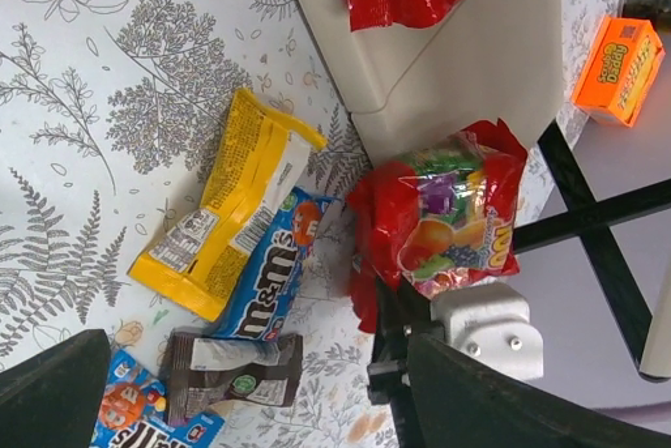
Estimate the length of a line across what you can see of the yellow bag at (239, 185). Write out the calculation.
Physical size ≈ 13.0 cm
Edge pixels: (172, 299), (283, 113)
Size in the image = √((283 - 172)² + (299 - 113)²) = 217 px
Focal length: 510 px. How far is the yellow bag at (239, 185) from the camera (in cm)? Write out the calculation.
Distance = focal length × physical size / size in the image = 510 × 13.0 / 217 = 30.6 cm
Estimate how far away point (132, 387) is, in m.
0.323
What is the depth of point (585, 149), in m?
0.745
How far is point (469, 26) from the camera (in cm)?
38.7
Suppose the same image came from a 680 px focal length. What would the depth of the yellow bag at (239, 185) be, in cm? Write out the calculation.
Distance = focal length × physical size / size in the image = 680 × 13.0 / 217 = 40.7 cm
